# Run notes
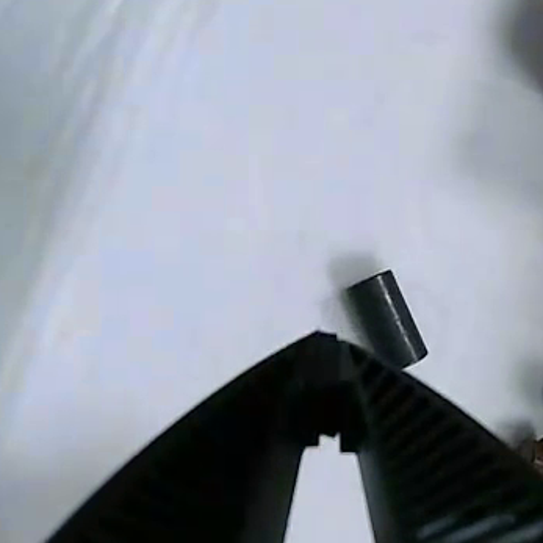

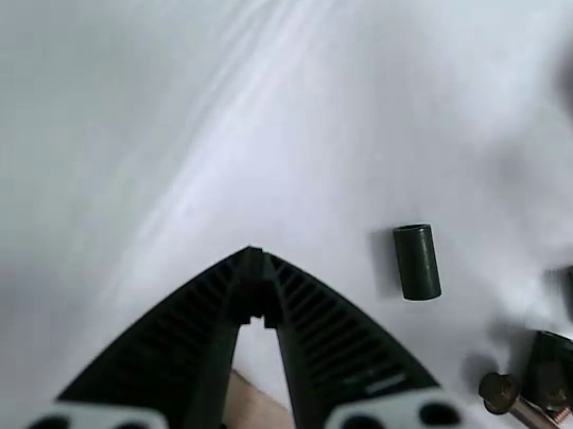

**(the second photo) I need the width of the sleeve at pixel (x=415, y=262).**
About 0.02 m.

